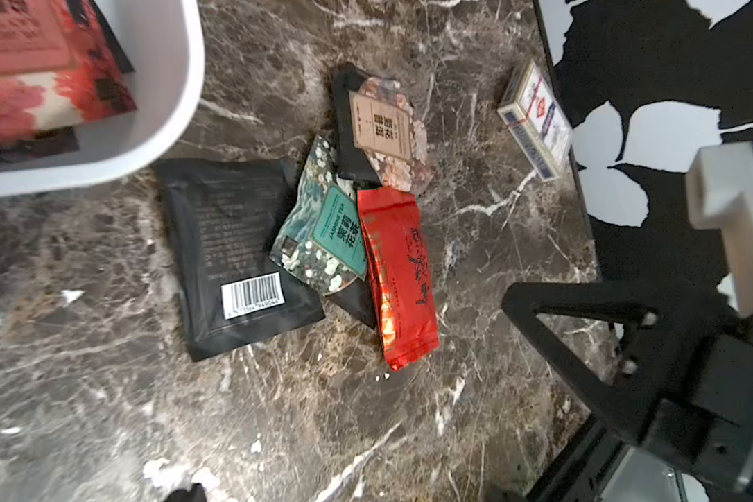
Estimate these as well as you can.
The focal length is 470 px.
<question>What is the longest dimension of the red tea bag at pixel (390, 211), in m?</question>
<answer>Approx. 0.107 metres.</answer>
